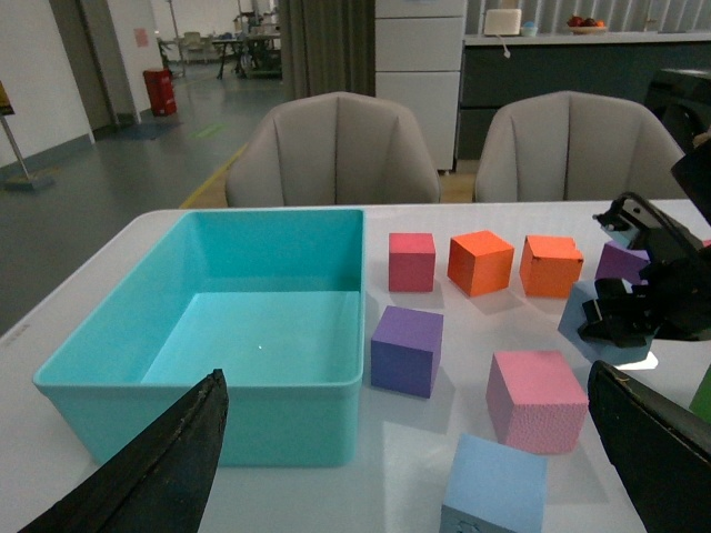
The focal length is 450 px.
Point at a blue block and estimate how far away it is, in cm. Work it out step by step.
Position in the image: (497, 491)
Edge pixels: (448, 482), (545, 495)
Size in pixels = √((545 − 448)² + (495 − 482)²) = 98 px
Actual size ≈ 5.9 cm
Distance from the camera = focal length × actual size ÷ size in pixels = 450 × 5.9 ÷ 98 = 27.1 cm
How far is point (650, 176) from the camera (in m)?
0.95
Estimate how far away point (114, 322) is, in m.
0.41
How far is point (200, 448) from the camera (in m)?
0.09
